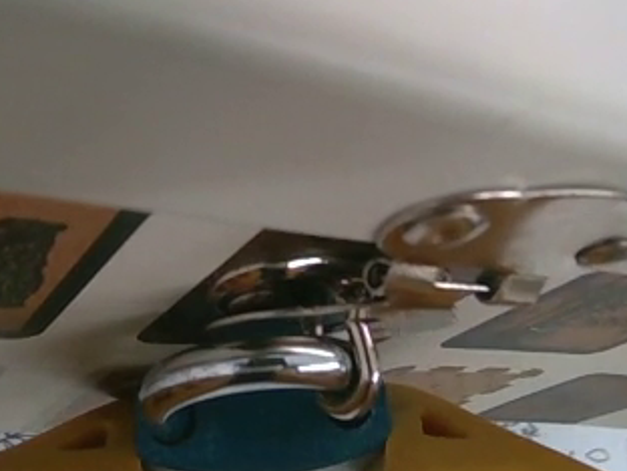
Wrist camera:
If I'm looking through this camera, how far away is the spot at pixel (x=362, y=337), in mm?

About 76 millimetres.

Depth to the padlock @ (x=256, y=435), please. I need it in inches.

About 3.1 inches.

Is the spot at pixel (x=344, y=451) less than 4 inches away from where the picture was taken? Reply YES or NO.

YES.

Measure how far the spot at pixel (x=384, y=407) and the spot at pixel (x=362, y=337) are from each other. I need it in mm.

About 13 millimetres.

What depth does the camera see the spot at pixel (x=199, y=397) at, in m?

About 0.078 metres.

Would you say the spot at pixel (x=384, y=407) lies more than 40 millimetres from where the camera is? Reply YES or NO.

YES.

